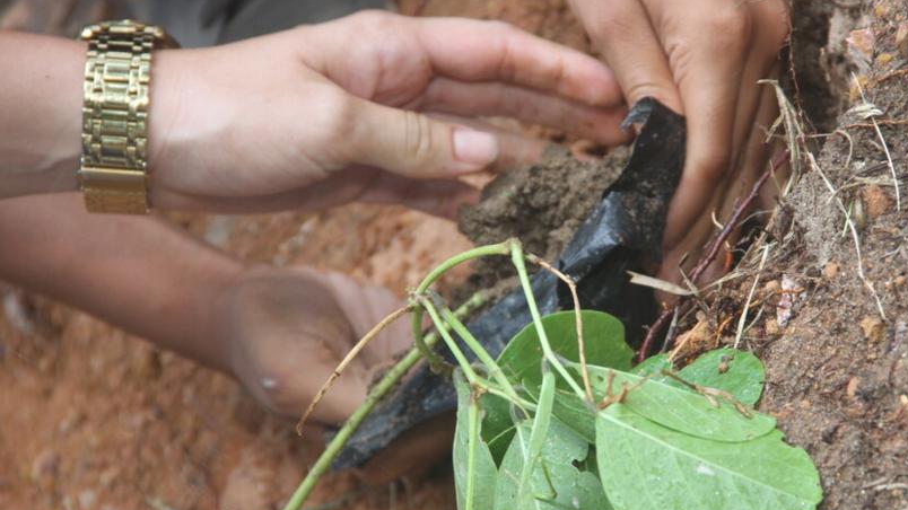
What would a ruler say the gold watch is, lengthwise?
Estimated 65 millimetres.
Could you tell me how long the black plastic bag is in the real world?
150 millimetres end to end.
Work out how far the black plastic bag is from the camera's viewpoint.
Estimated at 494 millimetres.
